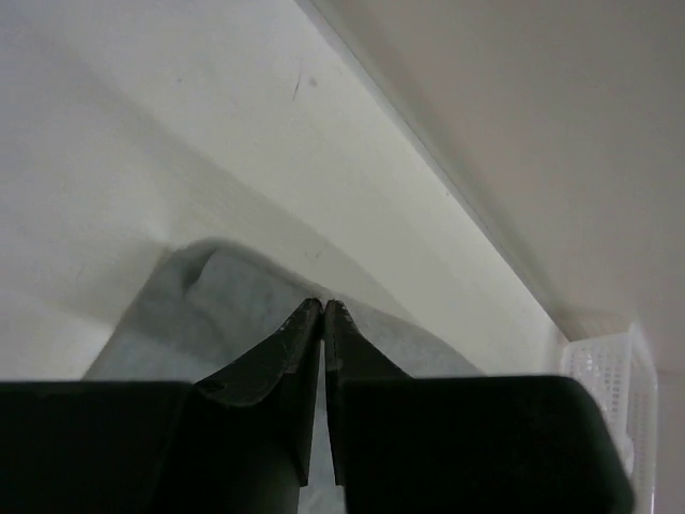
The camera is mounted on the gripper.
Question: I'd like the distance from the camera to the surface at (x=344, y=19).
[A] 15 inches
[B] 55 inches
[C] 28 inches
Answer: [A]

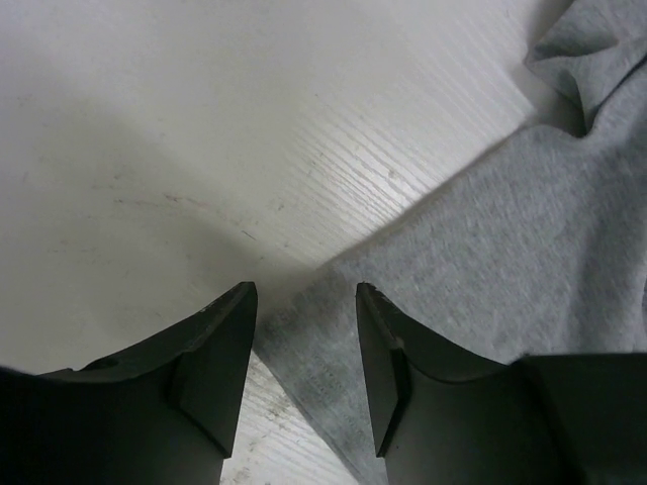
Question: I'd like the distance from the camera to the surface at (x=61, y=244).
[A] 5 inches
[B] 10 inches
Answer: [A]

